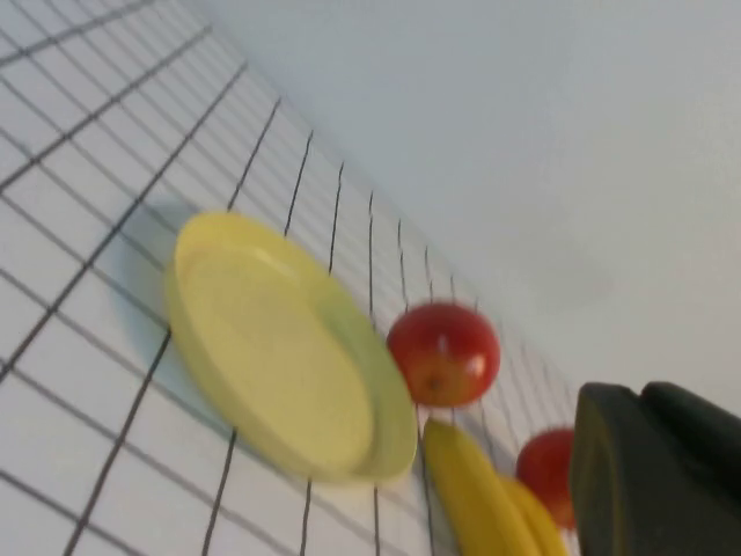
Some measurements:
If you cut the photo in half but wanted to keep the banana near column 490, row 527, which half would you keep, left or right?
Right.

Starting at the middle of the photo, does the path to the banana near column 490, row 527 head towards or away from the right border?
Towards.

